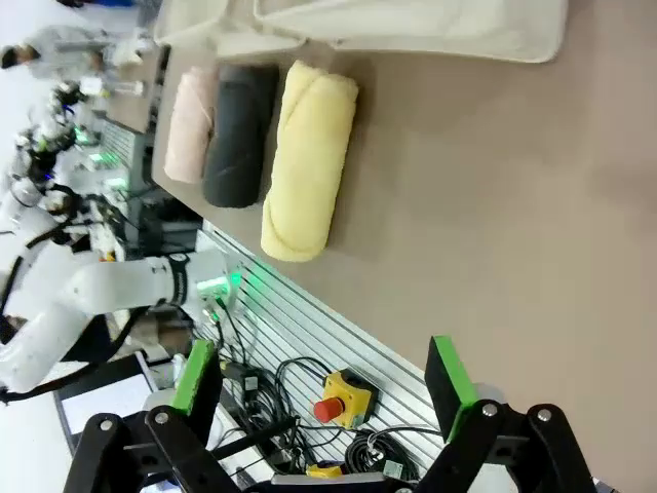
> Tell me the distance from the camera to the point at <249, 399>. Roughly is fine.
roughly 88 cm
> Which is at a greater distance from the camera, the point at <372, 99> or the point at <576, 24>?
the point at <372, 99>
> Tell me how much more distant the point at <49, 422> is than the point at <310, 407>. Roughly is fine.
roughly 126 cm
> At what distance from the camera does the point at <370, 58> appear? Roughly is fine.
roughly 38 cm
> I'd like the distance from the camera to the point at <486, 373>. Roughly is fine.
roughly 32 cm
